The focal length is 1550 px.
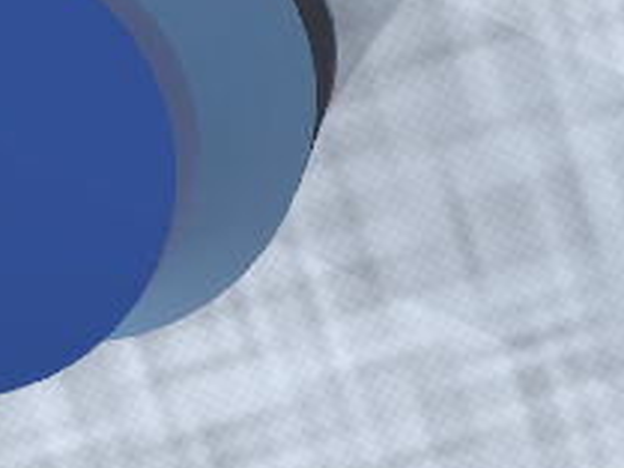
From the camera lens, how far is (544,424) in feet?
0.798

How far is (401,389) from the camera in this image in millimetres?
243

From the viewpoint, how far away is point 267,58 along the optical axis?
13.1 cm

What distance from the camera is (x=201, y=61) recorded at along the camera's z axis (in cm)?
11.9
